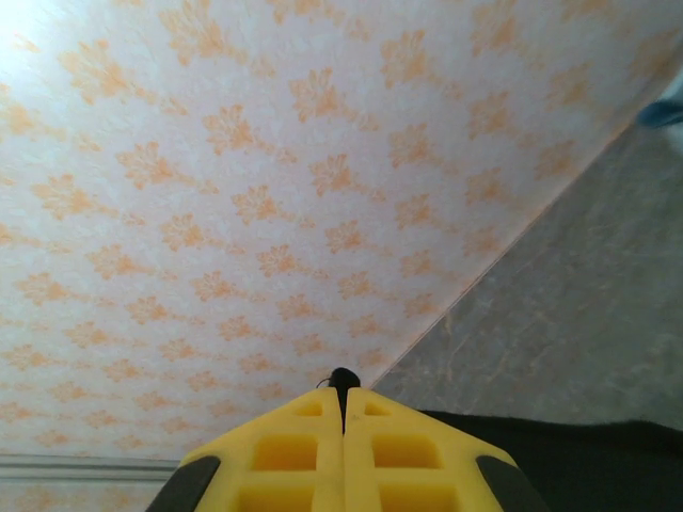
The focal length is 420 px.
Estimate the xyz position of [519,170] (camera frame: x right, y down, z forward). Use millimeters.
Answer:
(215, -102, 515)

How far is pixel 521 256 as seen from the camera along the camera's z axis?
560mm

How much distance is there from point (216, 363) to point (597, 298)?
1.746 feet

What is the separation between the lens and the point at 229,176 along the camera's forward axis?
443 mm

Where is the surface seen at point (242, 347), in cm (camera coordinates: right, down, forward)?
(-15.8, 14.5, 63.7)

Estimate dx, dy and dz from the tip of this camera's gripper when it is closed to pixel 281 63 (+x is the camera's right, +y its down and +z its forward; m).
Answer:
(-0.059, -0.208, 0.286)

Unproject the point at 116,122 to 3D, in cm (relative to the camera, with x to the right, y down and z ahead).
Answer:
(-21.2, -12.1, 38.3)

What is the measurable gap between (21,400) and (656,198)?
2.865 ft

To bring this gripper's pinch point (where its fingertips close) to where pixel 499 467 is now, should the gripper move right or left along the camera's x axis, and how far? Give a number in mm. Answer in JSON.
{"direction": "right", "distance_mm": 22}

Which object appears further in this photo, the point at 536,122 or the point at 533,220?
the point at 533,220

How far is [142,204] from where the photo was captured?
44.4 centimetres

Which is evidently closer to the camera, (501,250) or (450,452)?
(450,452)

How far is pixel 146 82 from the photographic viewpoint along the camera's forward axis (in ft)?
1.203

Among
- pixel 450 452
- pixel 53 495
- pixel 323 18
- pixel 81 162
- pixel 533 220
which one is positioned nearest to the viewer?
pixel 450 452

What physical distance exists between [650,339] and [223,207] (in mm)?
462

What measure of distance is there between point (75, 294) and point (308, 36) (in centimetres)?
40.8

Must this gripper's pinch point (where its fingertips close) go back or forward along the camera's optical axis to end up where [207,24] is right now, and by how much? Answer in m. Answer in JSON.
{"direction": "forward", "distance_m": 0.253}

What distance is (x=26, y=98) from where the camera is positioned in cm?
35.5

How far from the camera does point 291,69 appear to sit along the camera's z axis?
15.15 inches

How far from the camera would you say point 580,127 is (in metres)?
0.490

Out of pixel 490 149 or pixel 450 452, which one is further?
pixel 490 149

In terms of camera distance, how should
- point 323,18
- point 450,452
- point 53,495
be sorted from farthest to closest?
1. point 53,495
2. point 323,18
3. point 450,452

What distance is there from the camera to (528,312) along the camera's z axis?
1.733 ft

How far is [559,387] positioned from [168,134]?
1.629 ft

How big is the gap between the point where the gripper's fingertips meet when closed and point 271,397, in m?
0.701

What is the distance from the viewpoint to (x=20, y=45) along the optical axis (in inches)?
13.00

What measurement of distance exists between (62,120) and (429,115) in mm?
353
